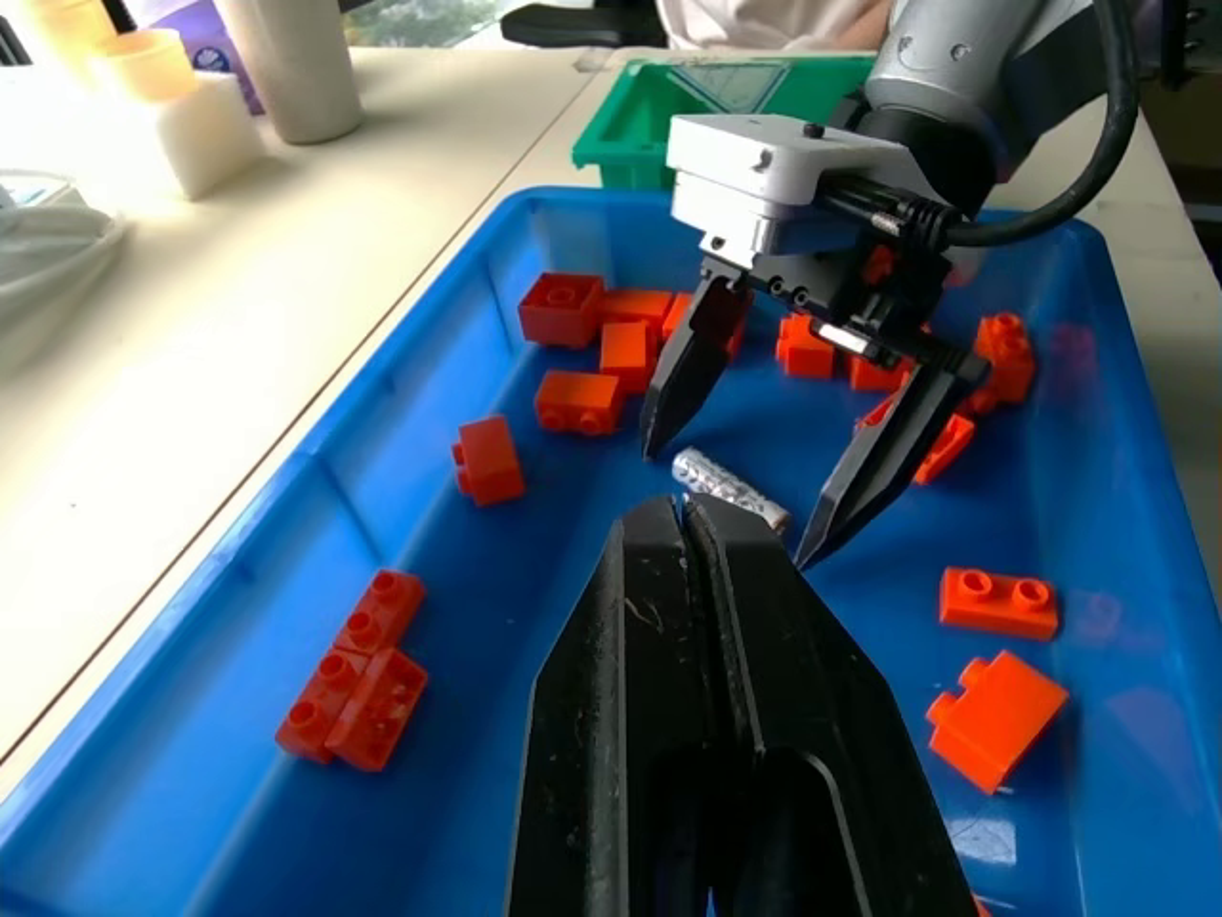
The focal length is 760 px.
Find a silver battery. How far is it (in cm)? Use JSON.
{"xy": [694, 469], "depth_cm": 25.4}
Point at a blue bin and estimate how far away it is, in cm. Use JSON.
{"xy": [167, 807], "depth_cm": 17.6}
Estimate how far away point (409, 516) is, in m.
0.257
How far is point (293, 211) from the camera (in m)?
0.471
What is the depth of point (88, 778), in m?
0.158
